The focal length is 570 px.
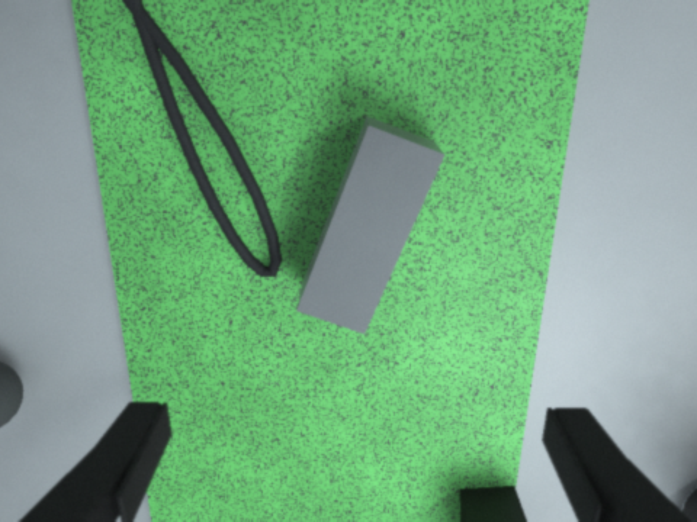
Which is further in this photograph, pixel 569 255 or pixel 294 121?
pixel 569 255

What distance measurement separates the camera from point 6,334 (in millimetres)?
313

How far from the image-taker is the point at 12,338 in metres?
0.314

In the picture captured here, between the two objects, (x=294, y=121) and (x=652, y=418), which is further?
(x=652, y=418)

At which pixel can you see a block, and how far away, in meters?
(369,224), 0.253 meters

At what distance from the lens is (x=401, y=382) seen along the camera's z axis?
0.319 meters

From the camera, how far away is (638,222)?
287mm

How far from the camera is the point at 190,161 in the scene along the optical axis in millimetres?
267

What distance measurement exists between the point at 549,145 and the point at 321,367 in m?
0.164

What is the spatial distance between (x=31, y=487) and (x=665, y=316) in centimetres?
38.8

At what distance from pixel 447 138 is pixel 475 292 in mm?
82

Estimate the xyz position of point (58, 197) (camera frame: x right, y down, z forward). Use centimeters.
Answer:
(-14.7, -3.2, 28.4)

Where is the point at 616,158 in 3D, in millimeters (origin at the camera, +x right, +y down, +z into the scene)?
(127, -49, 275)

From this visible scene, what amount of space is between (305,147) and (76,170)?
4.54 inches

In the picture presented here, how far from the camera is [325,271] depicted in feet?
0.857

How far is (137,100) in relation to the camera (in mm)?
263

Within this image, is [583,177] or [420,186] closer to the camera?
[420,186]

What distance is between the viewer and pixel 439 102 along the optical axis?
26.3cm
